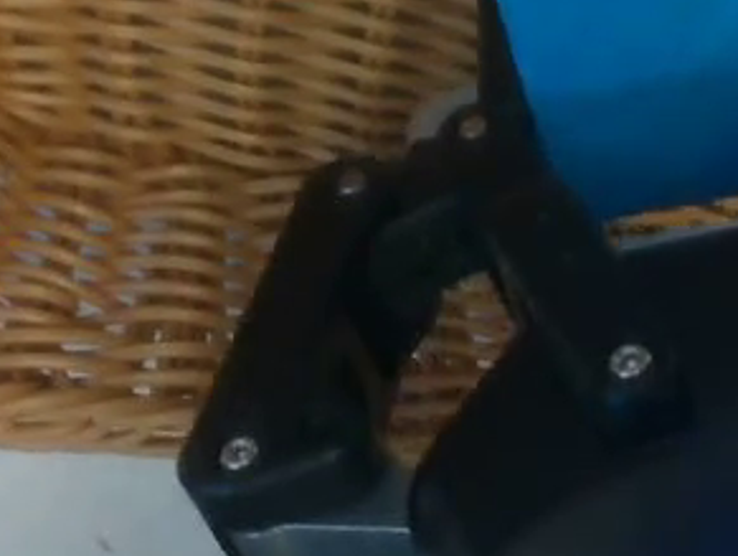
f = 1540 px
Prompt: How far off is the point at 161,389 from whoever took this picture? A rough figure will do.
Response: 11 inches

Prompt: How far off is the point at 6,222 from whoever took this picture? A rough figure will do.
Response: 11 inches

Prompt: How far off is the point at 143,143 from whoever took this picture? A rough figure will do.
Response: 12 inches

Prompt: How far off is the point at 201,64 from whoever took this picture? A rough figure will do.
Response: 11 inches

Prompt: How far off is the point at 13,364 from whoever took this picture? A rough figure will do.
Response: 11 inches

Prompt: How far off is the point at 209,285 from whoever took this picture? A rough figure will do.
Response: 12 inches

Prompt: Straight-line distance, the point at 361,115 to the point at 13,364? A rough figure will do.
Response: 3 inches

